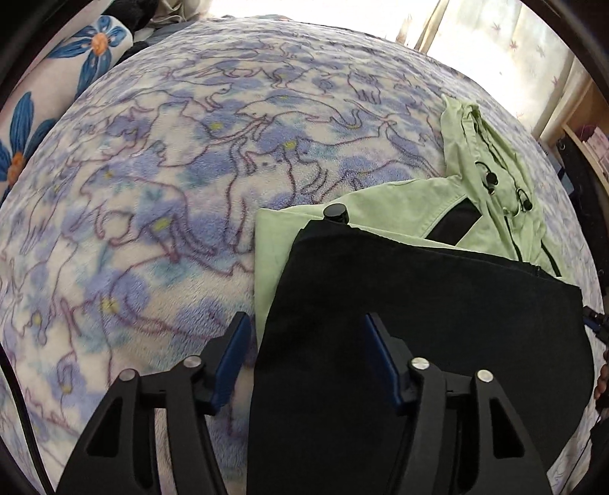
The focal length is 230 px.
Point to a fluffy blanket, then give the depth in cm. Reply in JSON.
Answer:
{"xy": [152, 171], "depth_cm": 16.6}

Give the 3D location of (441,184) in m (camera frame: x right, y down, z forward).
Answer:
(0.138, -0.073, 0.197)

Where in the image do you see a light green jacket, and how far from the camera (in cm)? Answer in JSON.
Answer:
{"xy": [381, 206], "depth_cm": 18.1}

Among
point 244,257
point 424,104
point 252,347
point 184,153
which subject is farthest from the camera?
point 424,104

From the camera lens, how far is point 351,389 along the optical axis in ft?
0.363

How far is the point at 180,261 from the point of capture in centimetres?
14.1

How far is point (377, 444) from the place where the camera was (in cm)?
9.5

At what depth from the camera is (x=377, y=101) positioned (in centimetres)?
27.0

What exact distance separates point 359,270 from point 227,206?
105mm

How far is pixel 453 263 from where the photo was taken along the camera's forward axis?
0.486 ft

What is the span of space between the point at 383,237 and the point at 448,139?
0.201m

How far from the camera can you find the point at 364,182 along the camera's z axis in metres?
0.197

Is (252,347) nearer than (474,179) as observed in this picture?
Yes

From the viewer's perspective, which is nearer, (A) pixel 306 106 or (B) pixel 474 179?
(B) pixel 474 179

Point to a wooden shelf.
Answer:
(597, 166)

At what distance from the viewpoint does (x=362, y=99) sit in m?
0.265

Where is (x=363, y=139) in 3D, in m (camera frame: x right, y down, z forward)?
(0.065, -0.127, 0.222)

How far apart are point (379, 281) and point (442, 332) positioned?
57mm

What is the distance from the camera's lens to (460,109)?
27.2cm

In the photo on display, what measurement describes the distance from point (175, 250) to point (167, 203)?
43 mm
